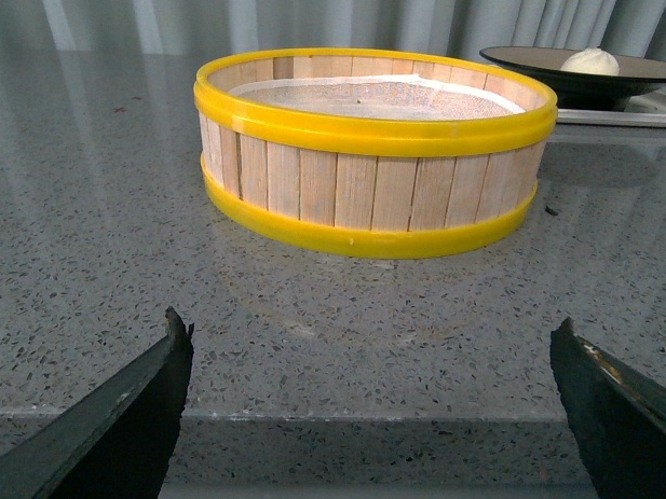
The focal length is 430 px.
[INFO] distance camera to the point at x=75, y=419: 6.7 cm
[INFO] farther item, the point at x=398, y=78 vs the point at x=459, y=387: the point at x=398, y=78
[INFO] nearest to cam (the point at x=283, y=417|the point at x=553, y=162): the point at x=283, y=417
[INFO] depth reading for the point at x=192, y=35: 71.2 cm
[INFO] the point at x=264, y=265 camera range: 20.5 cm
[INFO] Euclidean distance the point at x=192, y=35 to the point at x=283, y=417: 74.0 cm
